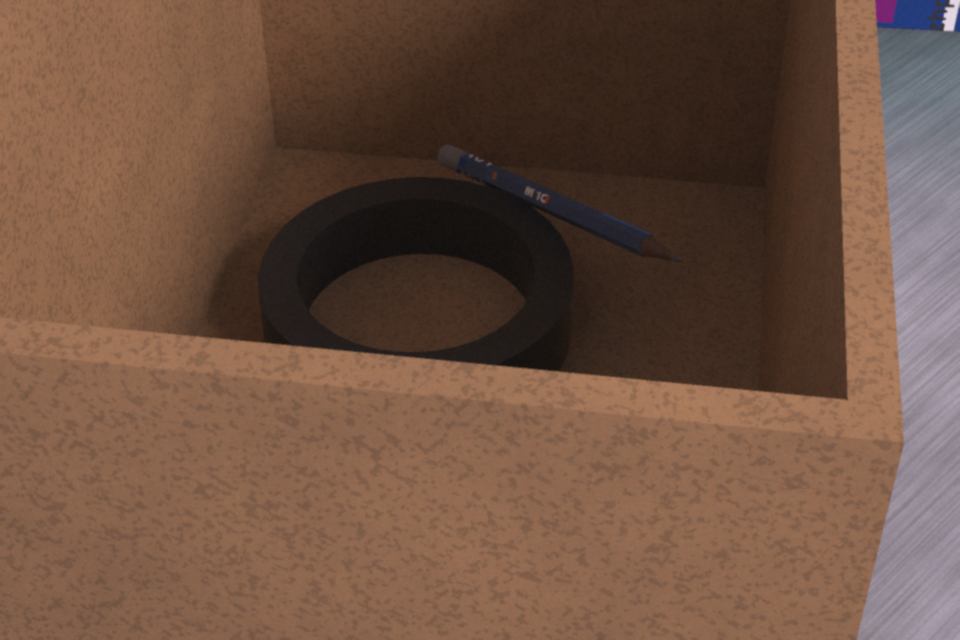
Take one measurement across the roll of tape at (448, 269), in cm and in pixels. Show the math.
Actual size ~ 10.0 cm
Opposite edges: (265, 252), (572, 281)
Apparent size = sqrt((572 - 265)**2 + (281 - 252)**2) = 308 px
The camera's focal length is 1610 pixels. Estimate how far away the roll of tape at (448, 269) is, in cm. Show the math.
Distance from the camera = focal length * actual size / apparent size = 1610 * 10.0 / 308 = 52.3 cm
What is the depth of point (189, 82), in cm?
49.4
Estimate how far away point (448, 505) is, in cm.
28.5
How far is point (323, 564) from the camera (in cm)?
30.1
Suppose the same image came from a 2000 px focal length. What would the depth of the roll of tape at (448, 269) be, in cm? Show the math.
Distance from the camera = focal length * actual size / apparent size = 2000 * 10.0 / 308 = 64.9 cm
